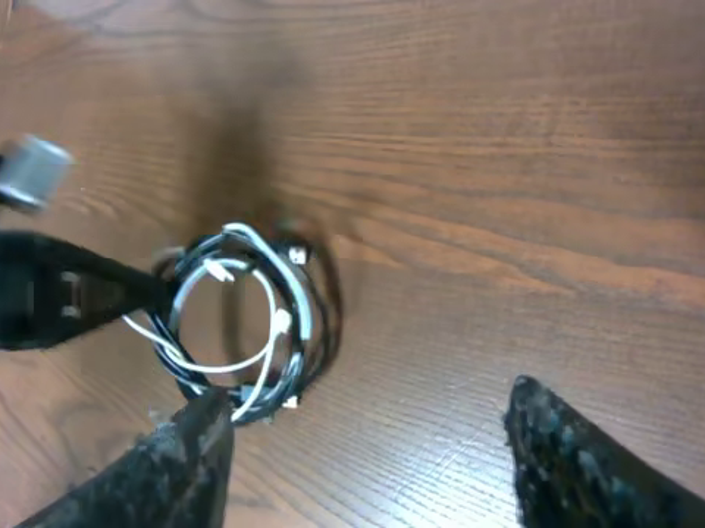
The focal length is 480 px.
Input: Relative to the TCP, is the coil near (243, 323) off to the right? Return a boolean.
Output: false
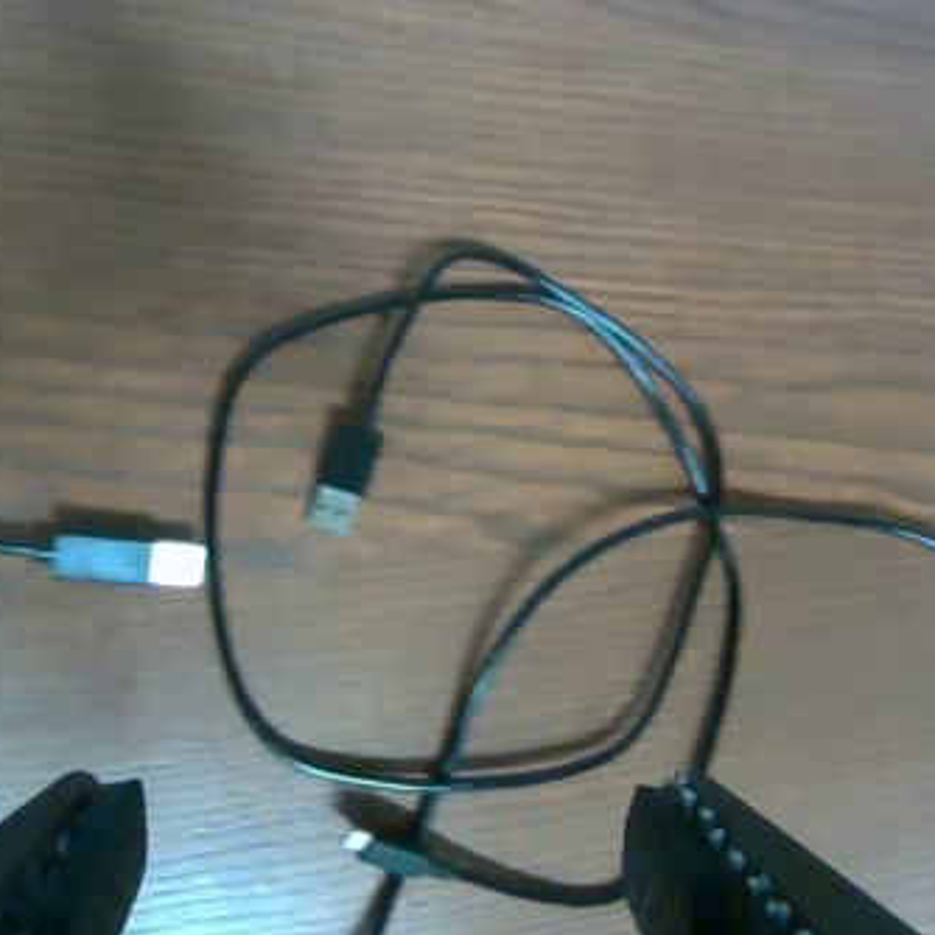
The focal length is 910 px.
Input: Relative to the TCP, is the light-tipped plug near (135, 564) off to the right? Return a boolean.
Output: false
